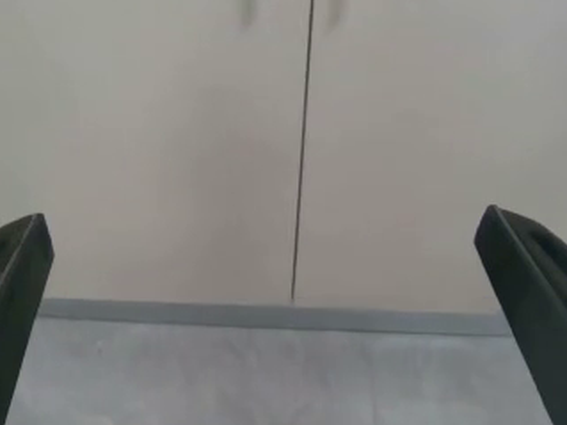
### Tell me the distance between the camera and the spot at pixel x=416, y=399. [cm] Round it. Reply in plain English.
Looks like 82 cm.

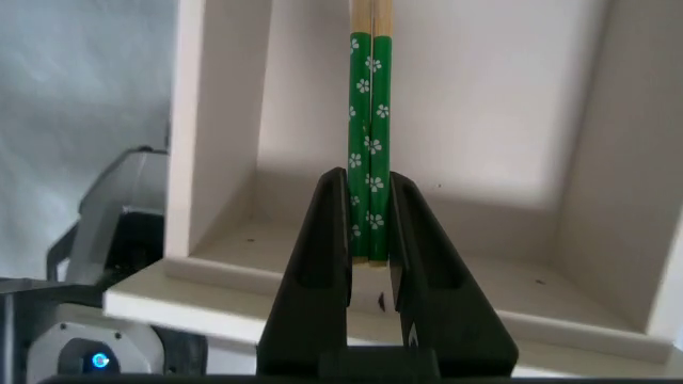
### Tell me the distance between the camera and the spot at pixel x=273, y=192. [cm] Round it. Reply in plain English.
Looks like 39 cm.

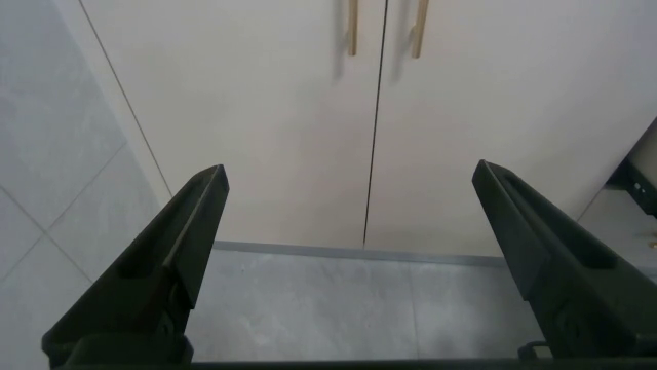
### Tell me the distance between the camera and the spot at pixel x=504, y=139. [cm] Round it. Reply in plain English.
Looks like 51 cm.

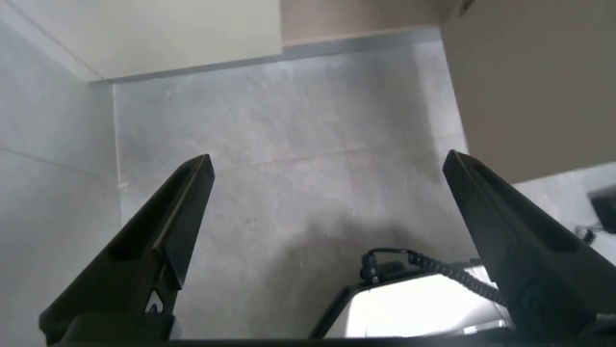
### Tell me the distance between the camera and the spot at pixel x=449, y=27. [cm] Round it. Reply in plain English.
Looks like 65 cm.

